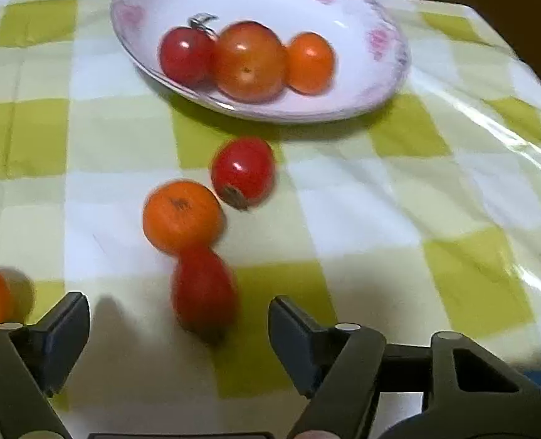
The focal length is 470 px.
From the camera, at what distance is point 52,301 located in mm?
175

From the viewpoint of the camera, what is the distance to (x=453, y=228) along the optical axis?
0.802 ft

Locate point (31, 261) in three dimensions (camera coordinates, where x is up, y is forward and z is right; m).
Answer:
(-0.019, 0.182, -0.102)

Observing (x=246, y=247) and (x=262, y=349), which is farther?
(x=246, y=247)

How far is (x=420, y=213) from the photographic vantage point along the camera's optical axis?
9.71 inches

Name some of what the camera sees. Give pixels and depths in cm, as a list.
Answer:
- oblong red tomato [203, 287]: 17.2 cm

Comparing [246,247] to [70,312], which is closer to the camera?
[70,312]

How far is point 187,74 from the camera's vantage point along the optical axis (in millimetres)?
232

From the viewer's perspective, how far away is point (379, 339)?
10.2cm

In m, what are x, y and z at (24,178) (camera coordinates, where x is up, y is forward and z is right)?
(0.020, 0.205, -0.119)

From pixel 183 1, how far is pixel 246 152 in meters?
0.156

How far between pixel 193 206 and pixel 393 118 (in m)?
0.161

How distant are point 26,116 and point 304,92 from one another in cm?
16.0

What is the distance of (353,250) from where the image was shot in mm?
225

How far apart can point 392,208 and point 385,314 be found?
0.062 meters

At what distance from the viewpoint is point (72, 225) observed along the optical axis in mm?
198

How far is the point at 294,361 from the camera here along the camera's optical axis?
0.121 m

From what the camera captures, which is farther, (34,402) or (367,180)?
(367,180)
